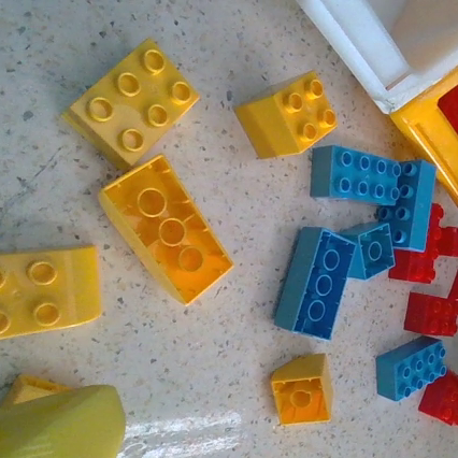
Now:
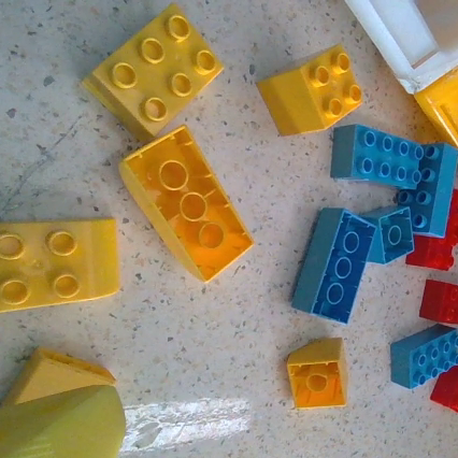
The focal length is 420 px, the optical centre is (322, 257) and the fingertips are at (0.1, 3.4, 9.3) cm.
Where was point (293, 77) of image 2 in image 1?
[268, 104]
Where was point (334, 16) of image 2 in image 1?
[310, 41]
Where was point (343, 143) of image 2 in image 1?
[321, 163]
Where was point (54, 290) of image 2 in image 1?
[35, 319]
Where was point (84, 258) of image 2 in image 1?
[65, 286]
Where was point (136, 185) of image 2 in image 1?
[115, 213]
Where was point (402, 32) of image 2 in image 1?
[375, 56]
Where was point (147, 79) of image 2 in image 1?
[124, 111]
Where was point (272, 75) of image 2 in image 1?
[248, 102]
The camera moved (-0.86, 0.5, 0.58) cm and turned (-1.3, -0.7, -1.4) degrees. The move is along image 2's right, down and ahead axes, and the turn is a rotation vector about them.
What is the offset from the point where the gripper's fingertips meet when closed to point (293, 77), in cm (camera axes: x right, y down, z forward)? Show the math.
Match in image 1: (268, 104)
Lens distortion: small
Without the rotation = (268, 104) rotated by (1.3, 0.7, 1.4) degrees = (277, 92)
Parallax in x = 277 - 293 = -16 px
Pixels from centre = 277 - 322 = -45 px
Depth = (focal length * move right - pixels from centre * move ahead) / parallax = (420 * (-0.86) - (-45) * 0.58) / (-16) = (-361.2 - (-26.1)) / (-16) = -335.1 / (-16) = 20.9 cm
Right of the camera = (x - centre x) * depth / focal length = (293 - 322) * 20.9 / 420 = -1.4 cm
Down from the camera = (y - centre y) * depth / focal length = (77 - 257) * 20.9 / 420 = -9.0 cm
Offset = (right, down, depth) - fingertips = (-1.4, -9.0, 20.9) - (0.1, 3.4, 9.3) = (-1.5, -12.4, 11.6) cm
Between the fingers? no
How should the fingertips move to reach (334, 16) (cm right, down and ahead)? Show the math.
Match in image 1: (310, 41)
Lens distortion: small
Without the rotation = (310, 41) rotated by (1.3, 0.7, 1.4) degrees = (320, 29)
Parallax in x = 320 - 334 = -14 px
Pixels from centre = 320 - 322 = -2 px
Depth = (focal length * move right - pixels from centre * move ahead) / parallax = (420 * (-0.86) - (-2) * 0.58) / (-14) = (-361.2 - (-1.16)) / (-14) = -360.04 / (-14) = 25.7 cm
Right of the camera ≈ 0.8 cm
Down from the camera ≈ -14.9 cm
Offset = (right, down, depth) - fingertips = (0.8, -14.9, 25.7) - (0.1, 3.4, 9.3) = (0.7, -18.3, 16.4) cm
Between the fingers? no
